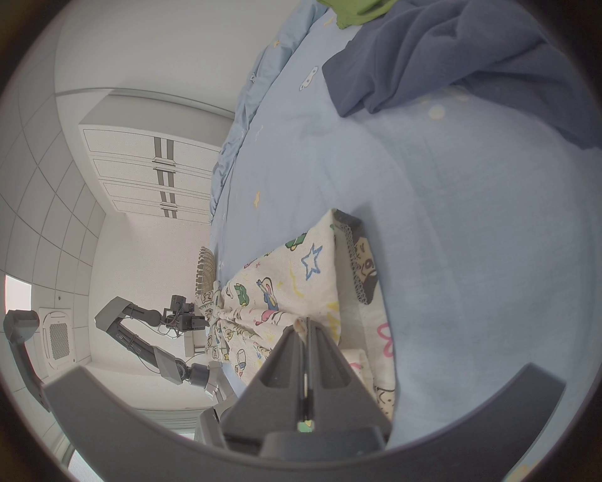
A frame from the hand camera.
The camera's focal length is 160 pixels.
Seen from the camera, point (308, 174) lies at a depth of 6 in.
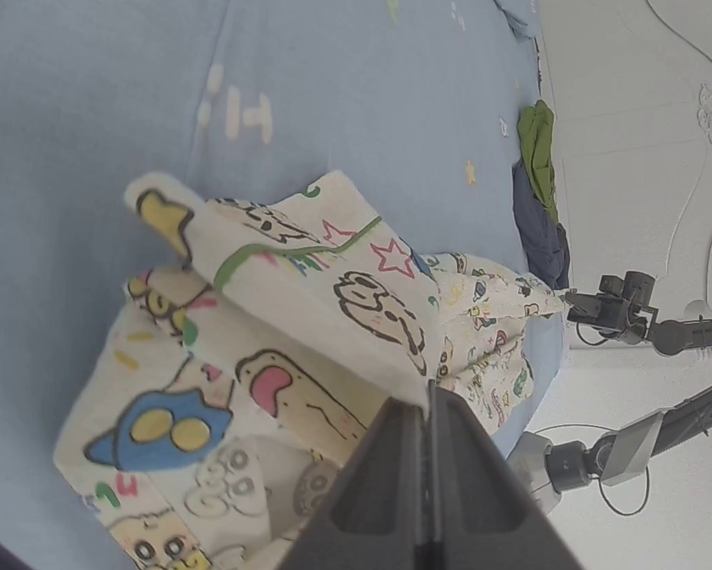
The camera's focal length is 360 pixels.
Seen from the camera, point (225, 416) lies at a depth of 5 in.
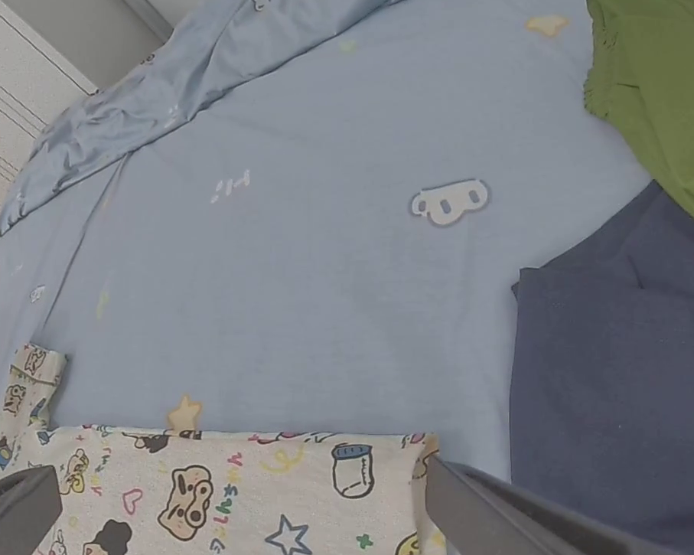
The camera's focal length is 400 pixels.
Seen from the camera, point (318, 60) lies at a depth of 18 in.
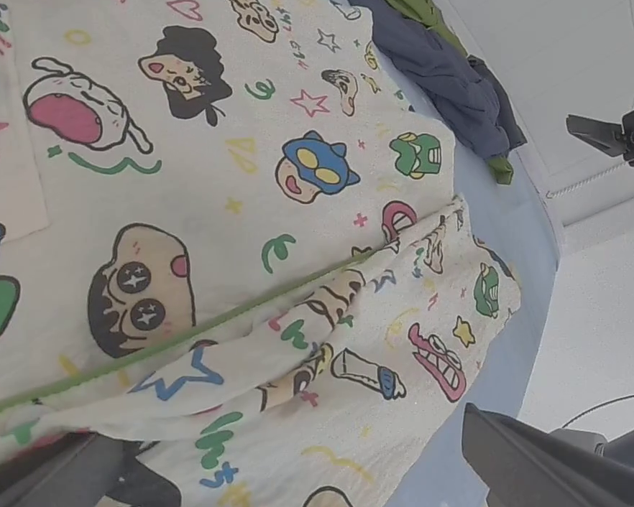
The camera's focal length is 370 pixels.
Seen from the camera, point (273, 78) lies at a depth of 8 in.
